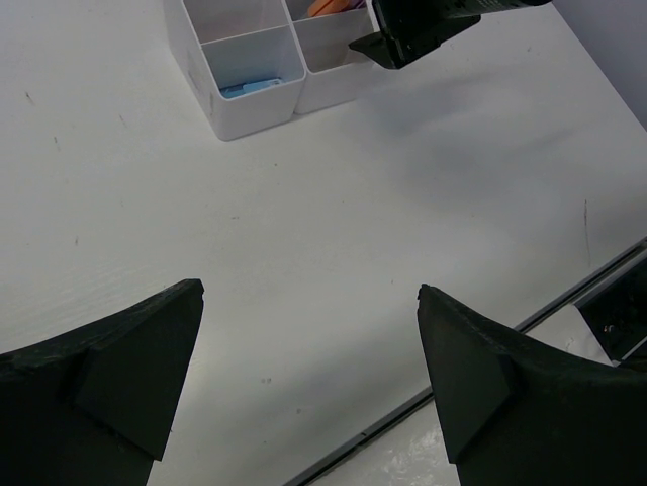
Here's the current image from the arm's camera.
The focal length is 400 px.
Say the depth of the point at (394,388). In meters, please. 0.389 m
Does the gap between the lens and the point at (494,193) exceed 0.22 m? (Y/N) Y
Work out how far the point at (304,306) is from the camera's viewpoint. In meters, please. 0.390 m
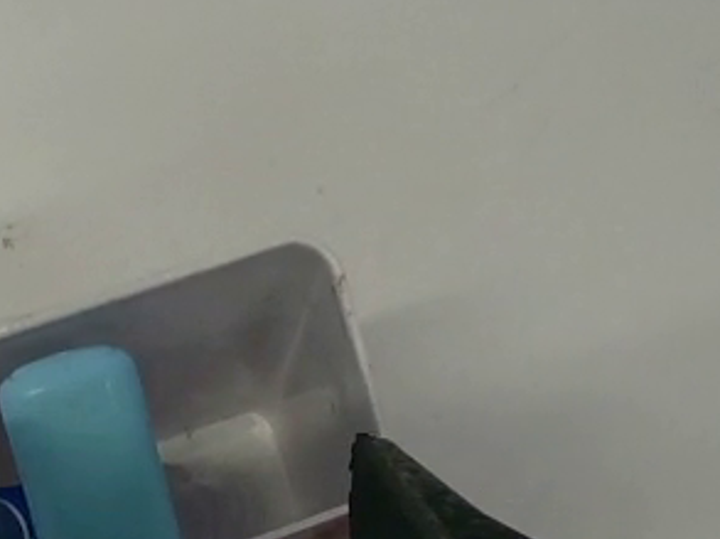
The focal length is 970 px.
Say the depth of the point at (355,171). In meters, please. 0.332 m
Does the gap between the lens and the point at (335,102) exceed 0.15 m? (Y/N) Y
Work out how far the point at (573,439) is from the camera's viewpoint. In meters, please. 0.312 m
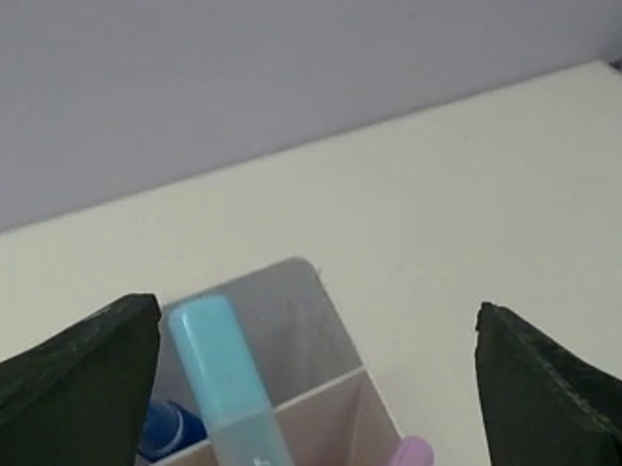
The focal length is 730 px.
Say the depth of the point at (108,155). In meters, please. 0.485 m
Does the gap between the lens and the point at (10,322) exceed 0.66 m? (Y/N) N
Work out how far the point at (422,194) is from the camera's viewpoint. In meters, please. 0.534 m
